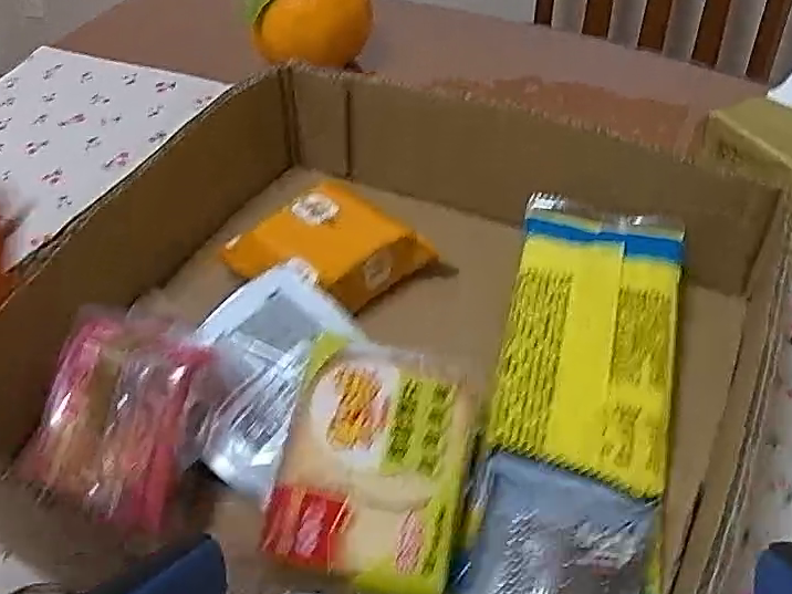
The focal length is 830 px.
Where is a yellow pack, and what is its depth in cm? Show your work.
Pixel: (585, 366)
Edge pixels: (506, 330), (674, 361)
Apparent size = sqrt((674 - 506)^2 + (361 - 330)^2) = 171 px
True size: about 6.5 cm
Depth = focal length * true size / apparent size = 830 * 6.5 / 171 = 31.5 cm
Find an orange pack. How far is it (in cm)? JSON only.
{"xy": [357, 251], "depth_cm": 32.9}
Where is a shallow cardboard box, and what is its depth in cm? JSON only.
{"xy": [456, 166], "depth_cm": 38.6}
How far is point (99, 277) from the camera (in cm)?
30.3
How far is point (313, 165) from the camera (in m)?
0.413
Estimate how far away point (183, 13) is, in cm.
58.9
